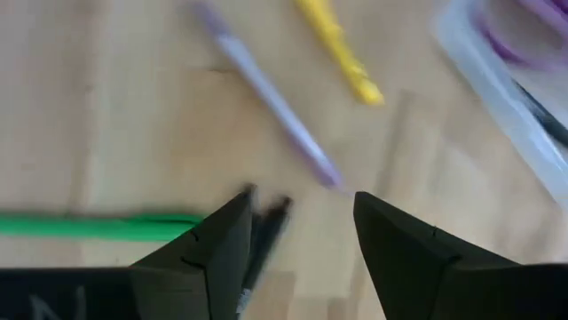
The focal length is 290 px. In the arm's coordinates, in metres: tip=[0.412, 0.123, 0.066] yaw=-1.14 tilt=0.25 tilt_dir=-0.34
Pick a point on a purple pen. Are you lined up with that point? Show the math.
Purple pen: pixel (267, 89)
Going straight down, the gripper lands at: (278, 166)
Gap right in the image ≈ -0.007 m
Gap up in the image ≈ 0.049 m
Image right, in the arm's axes = (cos(yaw), sin(yaw)) = (cos(-1.14), sin(-1.14)) = (0.418, -0.909)
Image up, in the arm's axes = (-sin(yaw), cos(yaw)) = (0.909, 0.418)
Move = gap right * image right + gap up * image up = -0.007 * (0.418, -0.909) + 0.049 * (0.909, 0.418) = (0.042, 0.027) m
Target = tip + move = (0.412, 0.123) + (0.042, 0.027) = (0.454, 0.150) m
Length of the move = sqrt(0.042^2 + 0.027^2) = 0.050 m
Lined up (within 0.02 m)? 0.050 >= 0.02, so no
